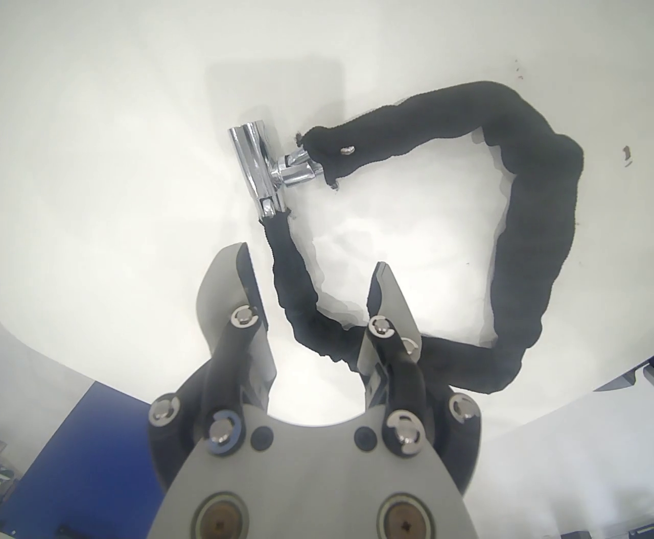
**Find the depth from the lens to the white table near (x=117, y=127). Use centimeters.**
~13.6 cm

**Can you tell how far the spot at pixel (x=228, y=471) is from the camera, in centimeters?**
~5.2 cm

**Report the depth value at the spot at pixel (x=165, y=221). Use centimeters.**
~16.9 cm

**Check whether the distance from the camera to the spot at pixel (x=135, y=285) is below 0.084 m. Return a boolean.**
False

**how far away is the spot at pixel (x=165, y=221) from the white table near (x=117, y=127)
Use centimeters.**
~6.1 cm

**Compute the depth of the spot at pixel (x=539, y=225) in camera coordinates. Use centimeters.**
~12.6 cm

